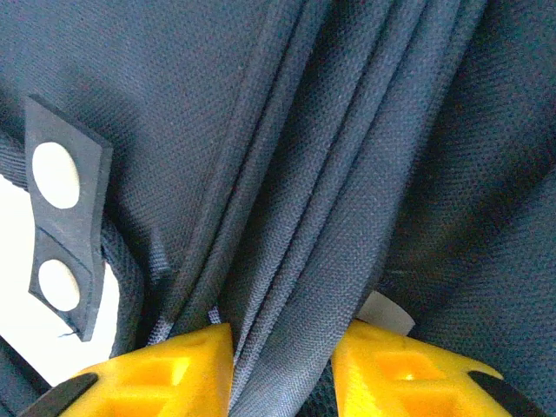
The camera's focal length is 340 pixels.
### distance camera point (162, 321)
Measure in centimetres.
8.8 centimetres

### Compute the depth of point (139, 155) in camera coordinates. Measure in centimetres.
8.3 centimetres

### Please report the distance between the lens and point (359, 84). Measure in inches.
2.5 inches

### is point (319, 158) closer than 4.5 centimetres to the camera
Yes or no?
no

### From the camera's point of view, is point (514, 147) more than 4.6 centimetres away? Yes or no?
yes

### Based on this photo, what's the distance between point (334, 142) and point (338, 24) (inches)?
0.8 inches

